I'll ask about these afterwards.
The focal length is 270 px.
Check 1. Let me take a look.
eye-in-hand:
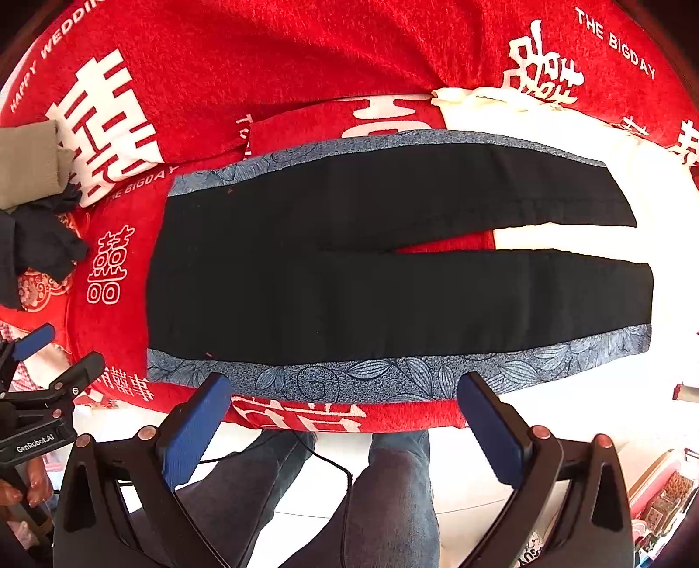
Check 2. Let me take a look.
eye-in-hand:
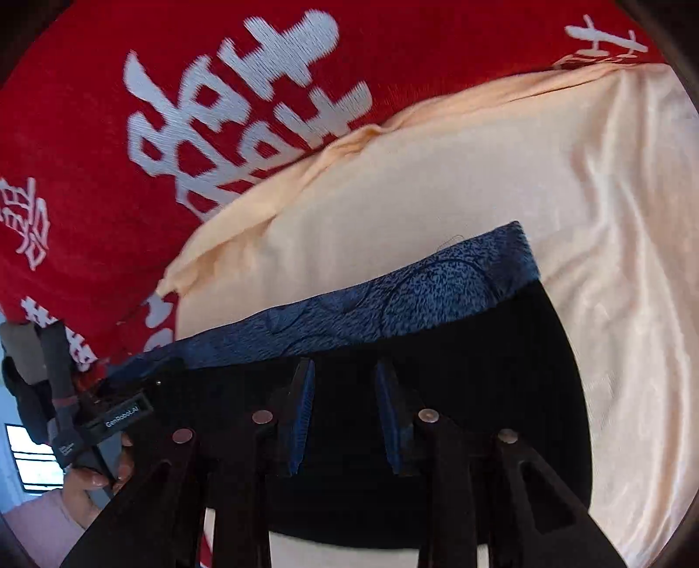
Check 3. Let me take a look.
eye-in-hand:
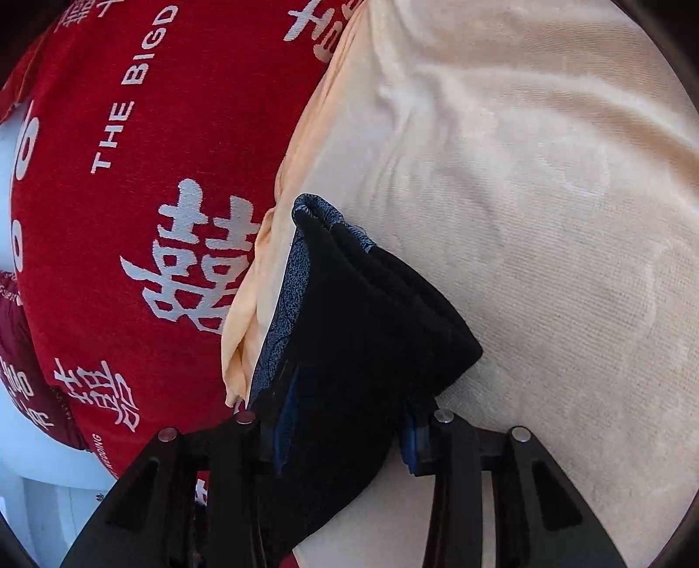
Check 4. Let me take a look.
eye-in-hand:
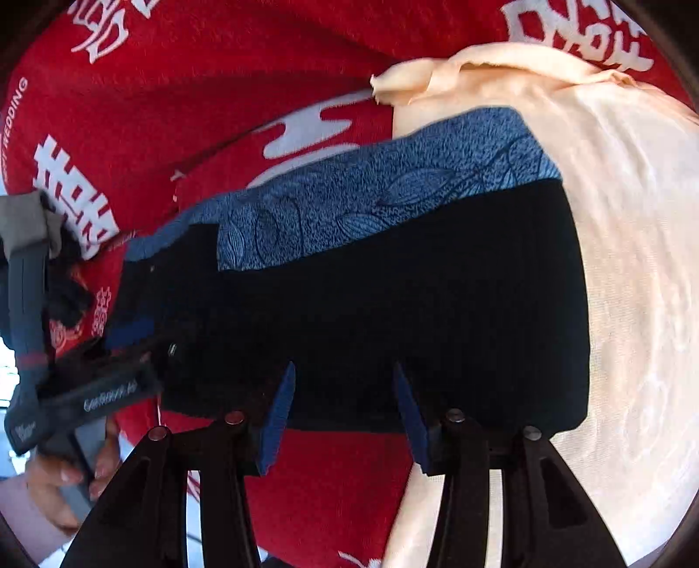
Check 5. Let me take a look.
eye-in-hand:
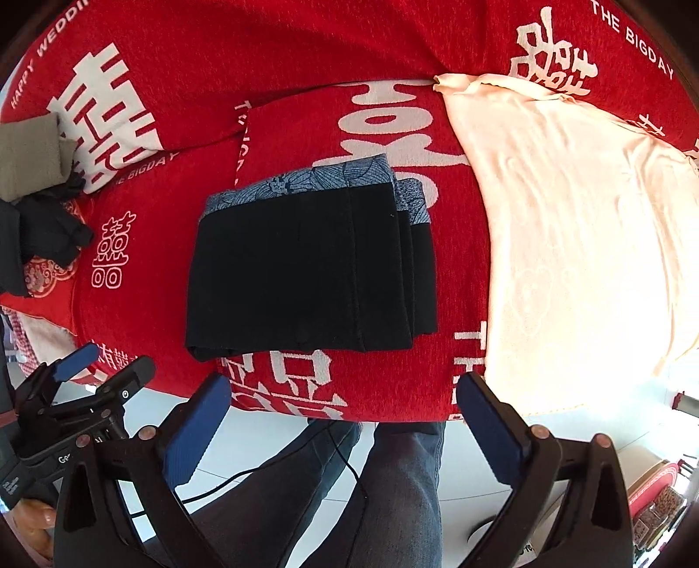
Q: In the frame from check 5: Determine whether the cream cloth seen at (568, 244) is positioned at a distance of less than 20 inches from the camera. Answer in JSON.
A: {"value": true}
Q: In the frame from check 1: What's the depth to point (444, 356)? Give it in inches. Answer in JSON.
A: {"value_in": 10.6}
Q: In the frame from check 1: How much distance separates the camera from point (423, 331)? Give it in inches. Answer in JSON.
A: {"value_in": 10.8}
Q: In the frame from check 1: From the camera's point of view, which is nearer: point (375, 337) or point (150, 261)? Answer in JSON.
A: {"value": "point (375, 337)"}
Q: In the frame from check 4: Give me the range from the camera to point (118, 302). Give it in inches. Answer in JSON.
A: {"value_in": 14.0}
